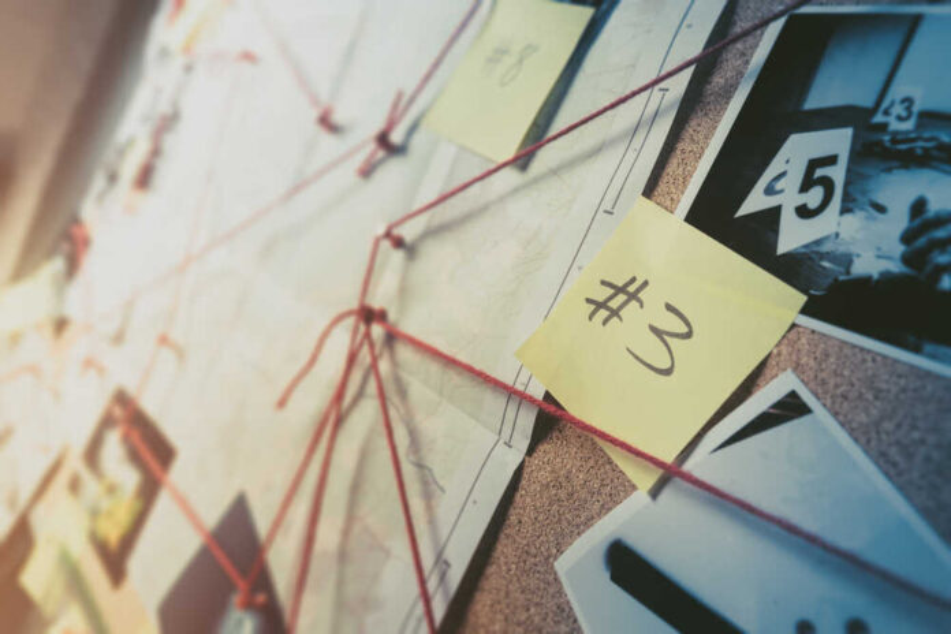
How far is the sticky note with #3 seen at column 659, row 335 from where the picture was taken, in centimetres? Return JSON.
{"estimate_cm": 17.3}

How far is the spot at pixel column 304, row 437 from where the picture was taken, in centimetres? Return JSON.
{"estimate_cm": 24.4}

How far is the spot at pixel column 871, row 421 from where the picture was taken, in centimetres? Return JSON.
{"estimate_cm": 14.8}

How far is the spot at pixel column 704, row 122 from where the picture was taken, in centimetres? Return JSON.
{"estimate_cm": 18.1}

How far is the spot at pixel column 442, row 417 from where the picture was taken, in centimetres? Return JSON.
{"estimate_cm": 20.8}

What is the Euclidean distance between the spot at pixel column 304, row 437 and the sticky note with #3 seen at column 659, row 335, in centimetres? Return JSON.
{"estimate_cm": 15.5}

